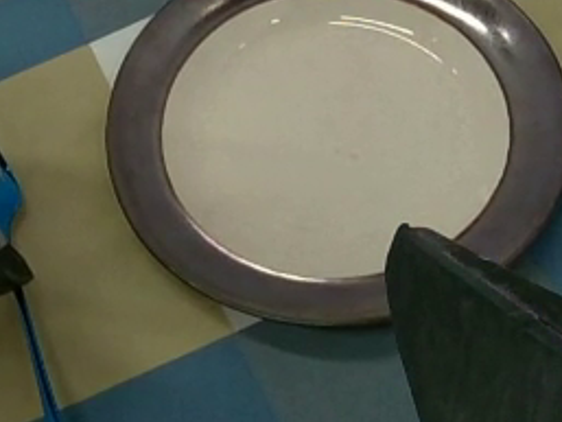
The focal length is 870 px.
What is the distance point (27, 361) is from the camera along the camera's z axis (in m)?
0.409

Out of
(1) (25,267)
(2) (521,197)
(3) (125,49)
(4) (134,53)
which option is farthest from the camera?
(3) (125,49)

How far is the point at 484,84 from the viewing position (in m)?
0.452

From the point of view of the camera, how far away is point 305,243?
42.4 cm

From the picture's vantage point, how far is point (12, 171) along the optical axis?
0.450 metres

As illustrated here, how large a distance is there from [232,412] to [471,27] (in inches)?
9.01

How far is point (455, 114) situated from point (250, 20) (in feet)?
0.395

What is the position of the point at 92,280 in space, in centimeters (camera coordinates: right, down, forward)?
(-9.4, 3.5, 42.5)

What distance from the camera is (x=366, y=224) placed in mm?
426

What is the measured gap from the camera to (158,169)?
433 millimetres

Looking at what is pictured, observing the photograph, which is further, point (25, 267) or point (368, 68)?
point (368, 68)

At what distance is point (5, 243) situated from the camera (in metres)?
0.348

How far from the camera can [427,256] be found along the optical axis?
0.441 ft

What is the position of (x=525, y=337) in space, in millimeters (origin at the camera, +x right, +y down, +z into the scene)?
(26, 14, 103)

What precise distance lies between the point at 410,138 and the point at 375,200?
1.50 inches

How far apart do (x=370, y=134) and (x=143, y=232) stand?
12.5 centimetres

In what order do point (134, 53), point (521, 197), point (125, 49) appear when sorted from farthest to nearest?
1. point (125, 49)
2. point (134, 53)
3. point (521, 197)

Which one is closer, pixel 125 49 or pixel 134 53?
pixel 134 53

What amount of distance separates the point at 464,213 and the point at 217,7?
17.0 cm

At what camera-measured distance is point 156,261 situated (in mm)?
429

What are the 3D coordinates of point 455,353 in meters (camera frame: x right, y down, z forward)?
(0.023, 0.019, 0.125)

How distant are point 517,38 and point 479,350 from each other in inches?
14.18

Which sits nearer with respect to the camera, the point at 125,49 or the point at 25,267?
the point at 25,267
